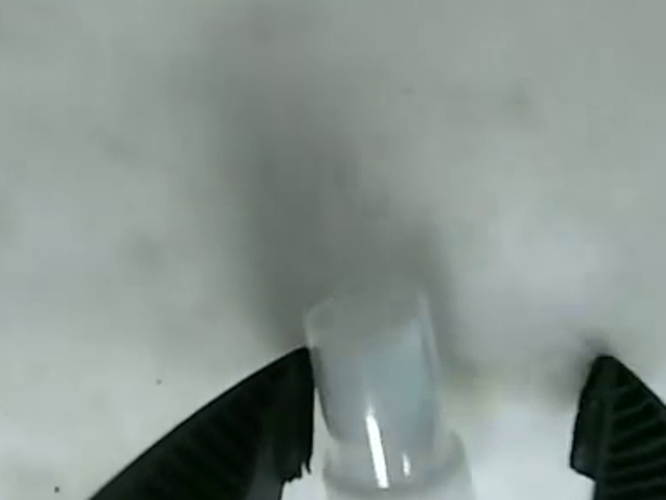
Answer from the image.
Which one is closer up, pixel column 163, row 364 or pixel column 593, row 46?

pixel column 593, row 46

Please tell me the depth of pixel column 451, row 495 as seen from the camera.

about 131 millimeters

Estimate the real-world distance between pixel column 21, row 145 and pixel column 549, row 305.

about 91 millimeters

What's the distance between pixel column 249, row 298 and pixel column 451, row 495?

about 49 millimeters

Give me the range from the camera to pixel column 21, row 145.

about 133 millimeters

what's the real distance pixel column 593, row 46 to pixel column 163, row 364

about 91 millimeters

Under 58 millimeters from the camera, pixel column 249, row 298? Reply YES or NO.

NO

Give the depth of pixel column 346, row 361 relative to the camera.

about 122 millimeters

